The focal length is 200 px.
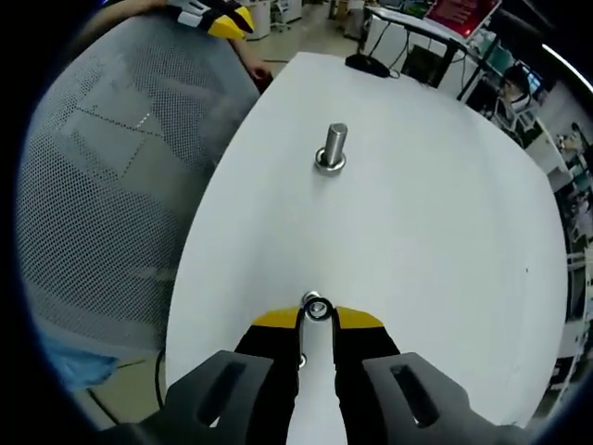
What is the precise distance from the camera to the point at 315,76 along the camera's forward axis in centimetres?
33.2

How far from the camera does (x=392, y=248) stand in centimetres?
20.8

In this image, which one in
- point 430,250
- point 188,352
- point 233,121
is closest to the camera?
point 188,352

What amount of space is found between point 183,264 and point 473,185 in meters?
0.454

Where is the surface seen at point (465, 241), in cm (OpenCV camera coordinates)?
(22.6, 2.7, 21.6)

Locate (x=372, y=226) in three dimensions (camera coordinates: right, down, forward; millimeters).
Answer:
(72, 5, 216)

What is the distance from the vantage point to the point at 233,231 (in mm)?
205

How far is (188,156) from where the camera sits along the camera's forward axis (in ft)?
0.750

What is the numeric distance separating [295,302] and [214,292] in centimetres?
8.6

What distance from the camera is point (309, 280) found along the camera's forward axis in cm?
19.2

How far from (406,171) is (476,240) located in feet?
0.520

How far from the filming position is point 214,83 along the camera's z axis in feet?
0.732

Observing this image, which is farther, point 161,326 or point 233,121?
point 233,121

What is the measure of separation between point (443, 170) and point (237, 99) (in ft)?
1.192

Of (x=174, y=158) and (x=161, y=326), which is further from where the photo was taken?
(x=174, y=158)

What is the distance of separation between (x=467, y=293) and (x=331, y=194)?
23.4cm

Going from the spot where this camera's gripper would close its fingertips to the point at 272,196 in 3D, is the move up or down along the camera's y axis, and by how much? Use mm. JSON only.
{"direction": "up", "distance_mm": 86}

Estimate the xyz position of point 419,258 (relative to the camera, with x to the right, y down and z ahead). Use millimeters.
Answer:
(131, 42, 205)

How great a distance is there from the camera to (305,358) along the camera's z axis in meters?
0.162

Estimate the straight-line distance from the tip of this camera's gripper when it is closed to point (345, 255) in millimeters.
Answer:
83

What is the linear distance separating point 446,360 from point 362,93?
46.7 centimetres

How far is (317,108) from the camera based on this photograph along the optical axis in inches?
11.25

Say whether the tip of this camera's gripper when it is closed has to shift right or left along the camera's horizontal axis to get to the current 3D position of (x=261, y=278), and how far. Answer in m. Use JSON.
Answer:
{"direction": "left", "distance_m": 0.059}

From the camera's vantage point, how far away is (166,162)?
0.198 meters

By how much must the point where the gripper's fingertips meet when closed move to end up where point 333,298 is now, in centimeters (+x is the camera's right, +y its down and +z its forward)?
(1.3, 2.2, 5.9)

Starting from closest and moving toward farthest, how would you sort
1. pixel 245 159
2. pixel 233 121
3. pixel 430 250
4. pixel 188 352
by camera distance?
pixel 188 352 → pixel 430 250 → pixel 245 159 → pixel 233 121

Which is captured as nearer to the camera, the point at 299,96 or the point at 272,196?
the point at 272,196
